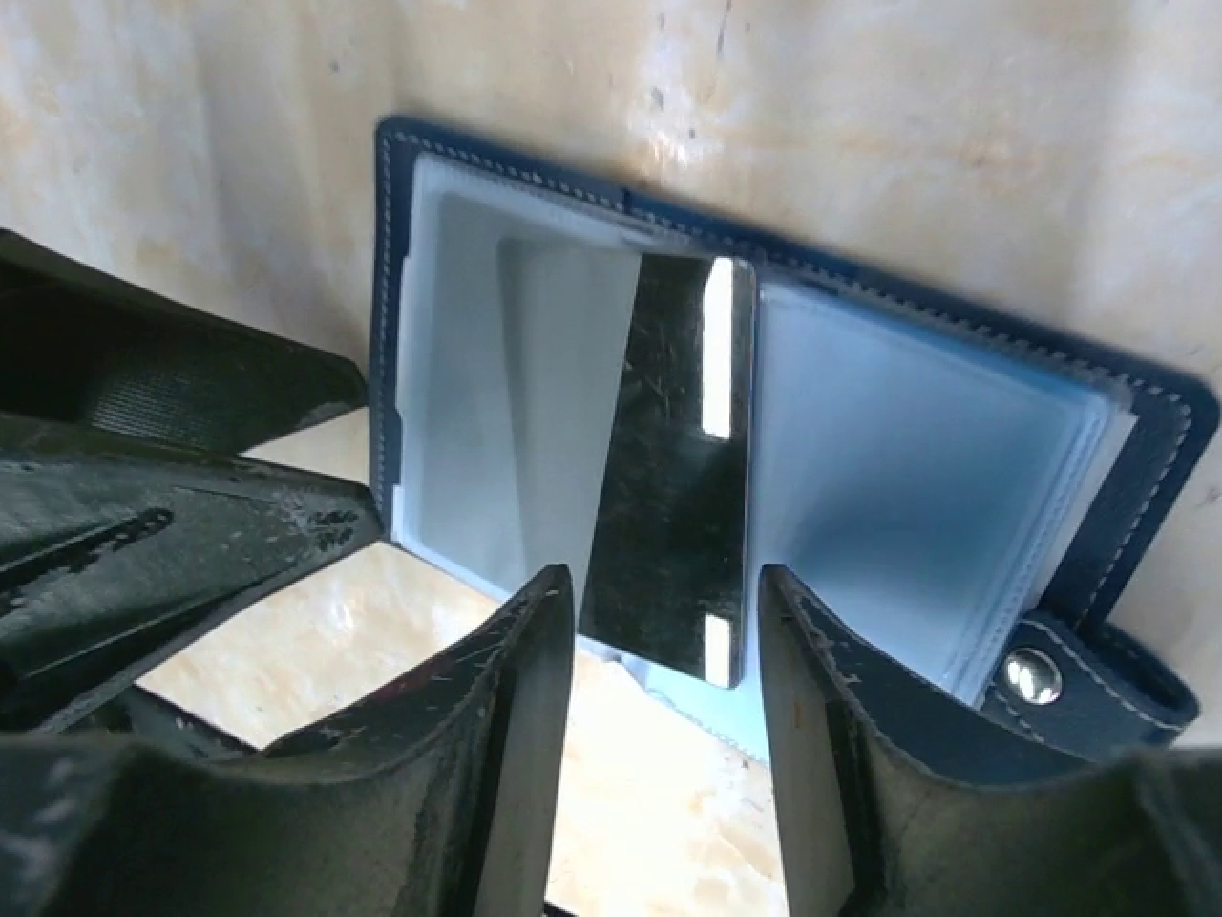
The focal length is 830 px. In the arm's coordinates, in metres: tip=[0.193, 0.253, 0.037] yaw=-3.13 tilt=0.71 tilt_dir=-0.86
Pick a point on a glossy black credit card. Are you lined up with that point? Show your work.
Glossy black credit card: pixel (671, 470)
Going straight down, the gripper lands at: (698, 550)
Offset right in the image ~ -0.006 m
Offset up in the image ~ 0.016 m
Image right, in the arm's axes = (cos(yaw), sin(yaw)) = (cos(-3.13), sin(-3.13)) = (-1.000, -0.012)
Image up, in the arm's axes = (-sin(yaw), cos(yaw)) = (0.012, -1.000)
Move = offset right * image right + offset up * image up = -0.006 * (-1.000, -0.012) + 0.016 * (0.012, -1.000) = (0.006, -0.016) m
Target = tip + move = (0.193, 0.253) + (0.006, -0.016) = (0.199, 0.237) m
Length of the move = sqrt(0.006**2 + (-0.016)**2) = 0.017 m
Lined up (within 0.02 m)? 0.017 < 0.02, so yes
